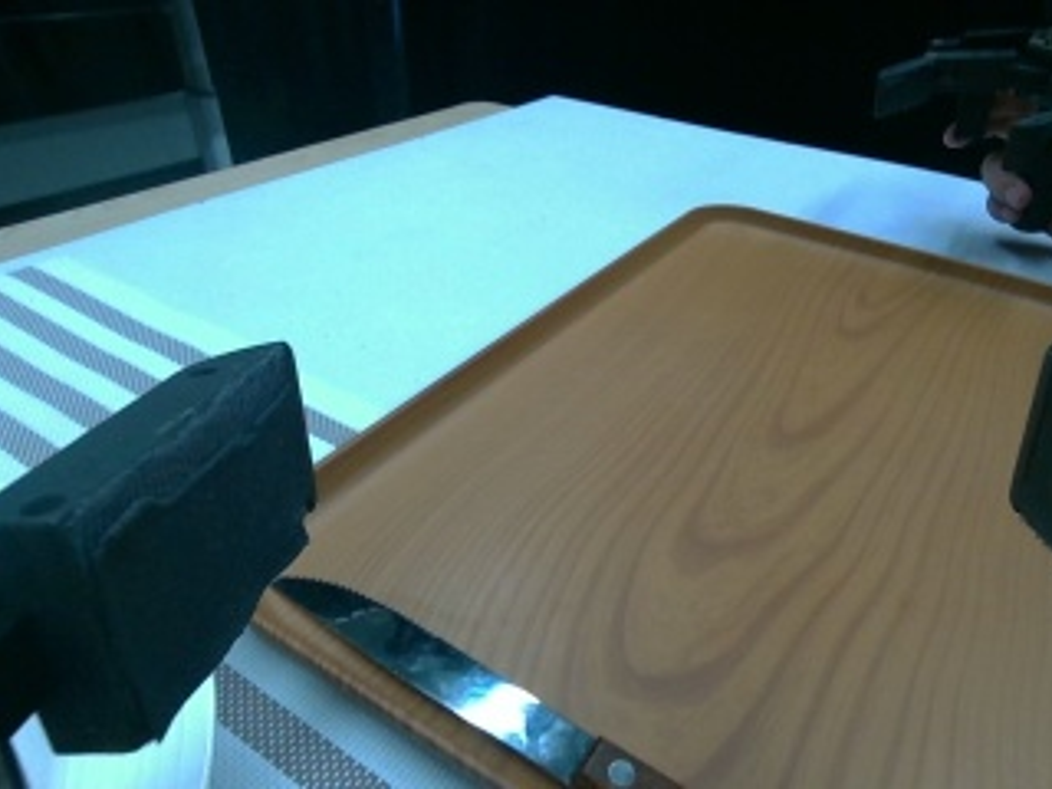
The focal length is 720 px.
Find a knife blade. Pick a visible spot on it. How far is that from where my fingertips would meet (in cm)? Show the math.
Where the fingertips would meet: pixel (675, 407), depth ≈ 11.2 cm
Knife blade: pixel (573, 757), depth ≈ 16.6 cm
Ahead = object depth - fingertip depth = 16.6 - 11.2 = 5.4 cm
Right of the fingertips ≈ -1.9 cm
Down from the fingertips ≈ 8.3 cm
Distance = √(ahead² + right² + down²) = √(5.4² + (-1.9)² + 8.3²) = 10.1 cm
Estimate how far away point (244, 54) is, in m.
1.645
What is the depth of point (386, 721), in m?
0.176
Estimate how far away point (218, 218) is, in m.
0.428
